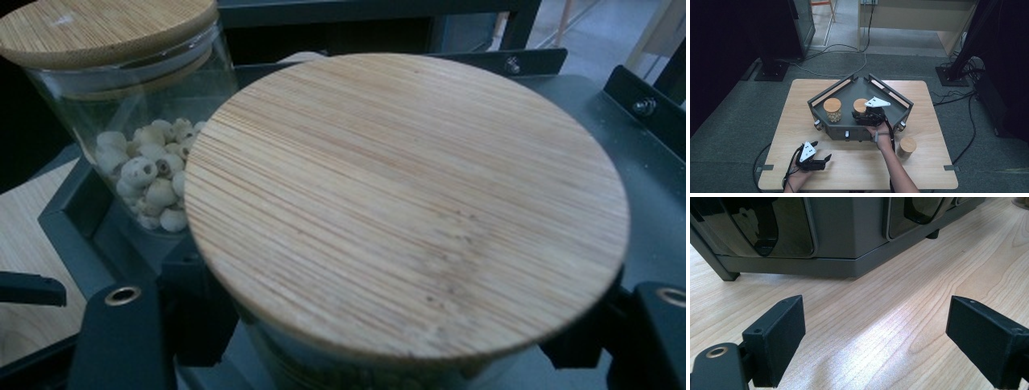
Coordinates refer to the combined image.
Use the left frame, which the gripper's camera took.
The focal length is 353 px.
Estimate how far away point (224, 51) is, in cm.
12.2
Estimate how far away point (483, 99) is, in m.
0.09
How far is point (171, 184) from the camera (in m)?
0.14
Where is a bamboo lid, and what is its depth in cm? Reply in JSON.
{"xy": [405, 201], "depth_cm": 6.7}
